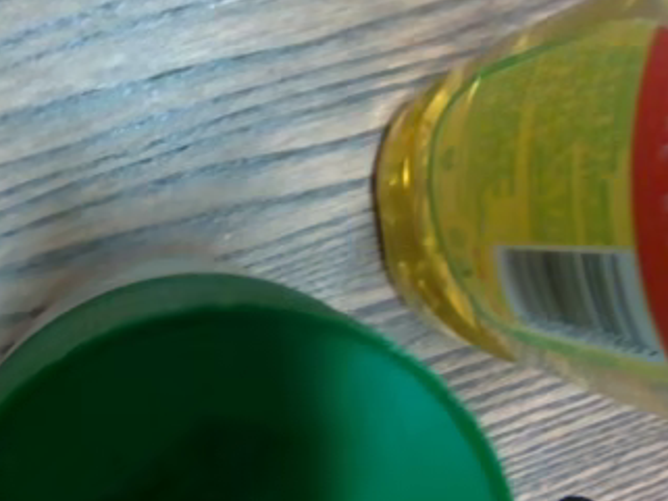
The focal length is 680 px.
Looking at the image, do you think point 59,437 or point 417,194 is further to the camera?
point 417,194

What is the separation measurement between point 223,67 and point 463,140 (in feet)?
0.178

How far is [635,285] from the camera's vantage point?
90mm

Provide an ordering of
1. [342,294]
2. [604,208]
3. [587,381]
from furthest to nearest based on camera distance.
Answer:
[342,294] > [587,381] > [604,208]

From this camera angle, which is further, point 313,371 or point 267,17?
point 267,17

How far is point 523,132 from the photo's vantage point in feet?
0.361

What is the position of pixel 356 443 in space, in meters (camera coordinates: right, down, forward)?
(0.002, 0.020, 0.069)

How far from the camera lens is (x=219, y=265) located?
14.8cm

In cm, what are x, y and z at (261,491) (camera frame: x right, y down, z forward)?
(-0.7, 2.4, 6.6)

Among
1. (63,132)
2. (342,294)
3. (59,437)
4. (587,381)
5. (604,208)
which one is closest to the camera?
(59,437)

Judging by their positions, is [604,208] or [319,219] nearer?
[604,208]

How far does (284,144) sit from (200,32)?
0.098 feet

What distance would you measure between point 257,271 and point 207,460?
0.088 m

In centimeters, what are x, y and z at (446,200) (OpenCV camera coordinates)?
(2.0, -0.9, 13.1)

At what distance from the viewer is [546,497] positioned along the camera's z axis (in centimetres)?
17.6

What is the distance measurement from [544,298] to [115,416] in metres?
0.071

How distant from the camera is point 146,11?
14.1 centimetres

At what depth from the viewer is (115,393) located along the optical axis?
62 mm

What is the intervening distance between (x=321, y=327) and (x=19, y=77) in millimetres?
101

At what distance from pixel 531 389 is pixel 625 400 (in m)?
0.063

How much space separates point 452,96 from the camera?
0.136 metres

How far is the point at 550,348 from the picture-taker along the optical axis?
11.6cm

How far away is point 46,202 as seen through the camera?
136 millimetres
